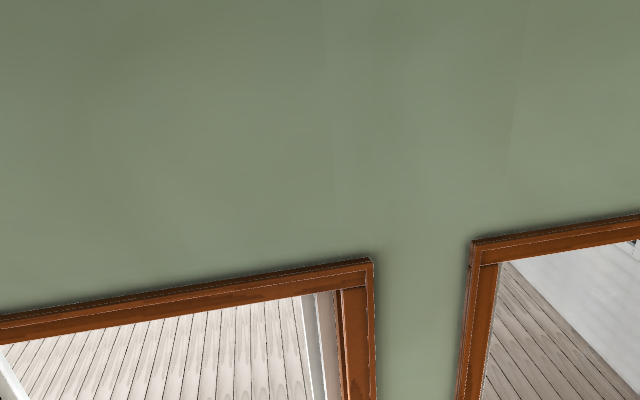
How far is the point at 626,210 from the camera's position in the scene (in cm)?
80.4

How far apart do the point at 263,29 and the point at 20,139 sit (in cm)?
36.7

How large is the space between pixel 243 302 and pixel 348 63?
1.436 ft

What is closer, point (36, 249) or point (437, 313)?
point (36, 249)

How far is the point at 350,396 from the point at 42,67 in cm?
80.9

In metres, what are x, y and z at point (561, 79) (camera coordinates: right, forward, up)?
(0.382, 0.661, 0.191)

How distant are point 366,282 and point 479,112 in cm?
34.6

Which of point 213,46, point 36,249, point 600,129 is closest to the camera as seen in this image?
point 213,46

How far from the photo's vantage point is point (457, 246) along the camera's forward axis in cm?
77.8

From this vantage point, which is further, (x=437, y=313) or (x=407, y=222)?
(x=437, y=313)

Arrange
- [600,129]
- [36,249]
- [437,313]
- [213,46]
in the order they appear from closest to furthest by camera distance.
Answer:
[213,46], [36,249], [600,129], [437,313]

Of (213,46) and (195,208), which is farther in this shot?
(195,208)

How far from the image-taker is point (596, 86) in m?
0.676

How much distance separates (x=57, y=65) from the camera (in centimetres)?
54.1

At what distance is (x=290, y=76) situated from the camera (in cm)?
59.3

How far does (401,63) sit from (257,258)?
1.288 ft

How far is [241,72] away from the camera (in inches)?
22.85

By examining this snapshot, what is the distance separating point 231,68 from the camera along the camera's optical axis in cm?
57.6

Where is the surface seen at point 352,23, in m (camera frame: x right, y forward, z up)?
(0.045, 0.574, 0.243)

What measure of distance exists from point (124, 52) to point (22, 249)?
35.3cm

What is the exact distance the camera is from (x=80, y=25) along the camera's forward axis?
1.722 ft

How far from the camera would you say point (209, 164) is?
63.2 cm

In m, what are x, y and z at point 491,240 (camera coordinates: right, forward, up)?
(0.315, 0.766, -0.074)
